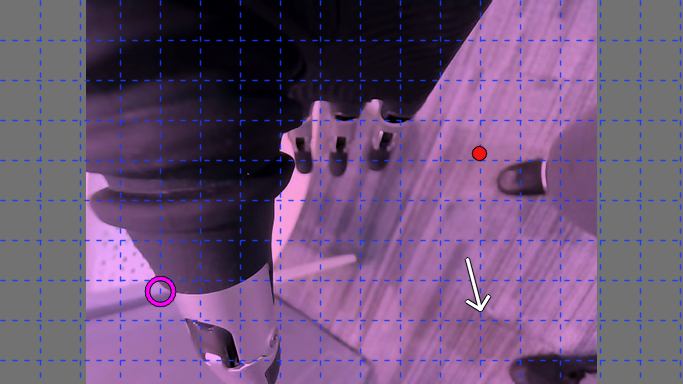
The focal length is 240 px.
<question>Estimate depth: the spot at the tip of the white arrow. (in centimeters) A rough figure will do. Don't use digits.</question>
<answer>Fifty-six centimetres.</answer>
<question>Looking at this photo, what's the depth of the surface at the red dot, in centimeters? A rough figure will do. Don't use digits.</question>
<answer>Fifty-five centimetres.</answer>
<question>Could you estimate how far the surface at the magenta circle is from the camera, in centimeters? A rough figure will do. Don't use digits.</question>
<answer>Fifty-eight centimetres.</answer>
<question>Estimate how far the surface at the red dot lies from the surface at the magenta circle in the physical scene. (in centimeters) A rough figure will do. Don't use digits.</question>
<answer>Eighty-two centimetres.</answer>
